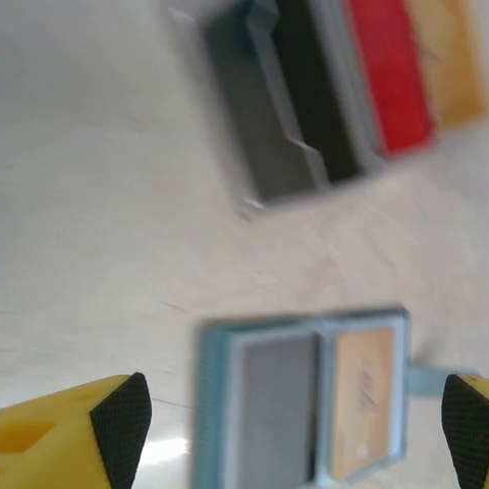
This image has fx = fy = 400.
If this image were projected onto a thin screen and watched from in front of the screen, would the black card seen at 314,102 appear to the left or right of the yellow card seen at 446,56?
left
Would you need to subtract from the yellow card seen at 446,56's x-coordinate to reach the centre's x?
yes
